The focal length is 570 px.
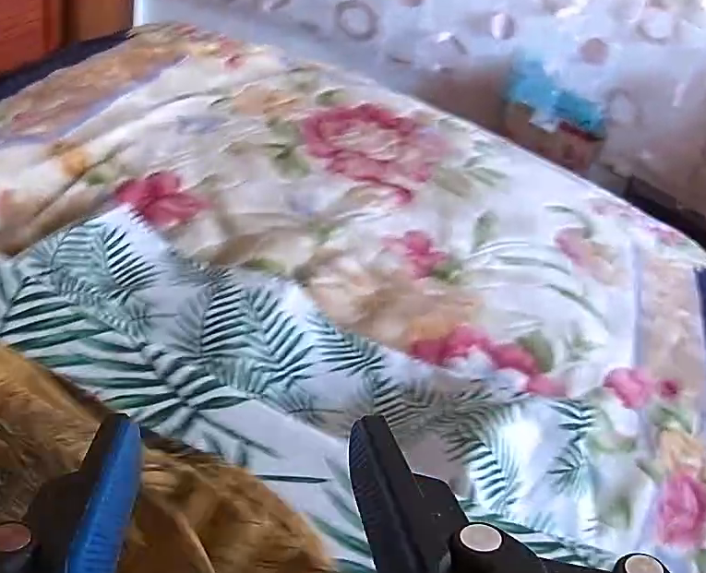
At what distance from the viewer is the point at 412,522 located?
0.082 m

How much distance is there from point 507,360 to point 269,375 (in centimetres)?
30.6

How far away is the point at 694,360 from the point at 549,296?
0.941 ft

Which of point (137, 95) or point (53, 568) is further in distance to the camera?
point (137, 95)

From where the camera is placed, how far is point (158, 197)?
29.29 inches

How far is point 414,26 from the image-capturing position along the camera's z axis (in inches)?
65.48

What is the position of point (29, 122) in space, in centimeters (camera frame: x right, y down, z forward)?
(-48.1, -25.4, 74.6)

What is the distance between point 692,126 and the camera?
149.8 cm

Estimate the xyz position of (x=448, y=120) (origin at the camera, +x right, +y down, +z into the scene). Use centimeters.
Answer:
(20.6, -34.2, 115.9)

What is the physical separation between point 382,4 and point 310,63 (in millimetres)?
612

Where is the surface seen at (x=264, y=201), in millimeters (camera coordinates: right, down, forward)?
(-123, -120, 800)

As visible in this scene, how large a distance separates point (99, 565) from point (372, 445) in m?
0.052

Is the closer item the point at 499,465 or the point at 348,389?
the point at 499,465

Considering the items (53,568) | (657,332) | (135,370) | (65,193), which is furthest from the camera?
(657,332)

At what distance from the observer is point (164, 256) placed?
632mm

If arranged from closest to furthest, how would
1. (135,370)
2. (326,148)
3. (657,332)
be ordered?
1. (135,370)
2. (657,332)
3. (326,148)

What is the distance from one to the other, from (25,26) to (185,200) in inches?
23.44

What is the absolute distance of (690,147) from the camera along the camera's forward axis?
1.531m

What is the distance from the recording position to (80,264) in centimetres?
56.9

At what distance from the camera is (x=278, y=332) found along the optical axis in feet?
1.912

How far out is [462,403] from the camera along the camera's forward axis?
0.493 m

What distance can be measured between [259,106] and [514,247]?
1.693ft

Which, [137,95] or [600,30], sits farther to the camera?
[600,30]
